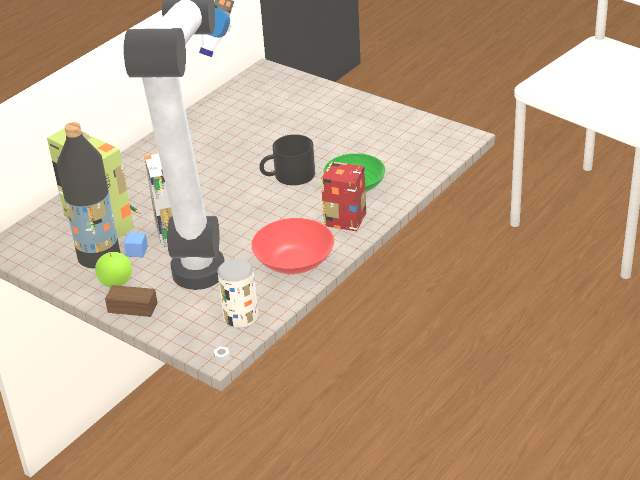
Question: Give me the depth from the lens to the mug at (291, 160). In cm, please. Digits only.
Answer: 265

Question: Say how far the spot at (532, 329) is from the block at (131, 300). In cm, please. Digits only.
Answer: 132

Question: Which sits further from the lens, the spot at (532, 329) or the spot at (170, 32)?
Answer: spot at (532, 329)

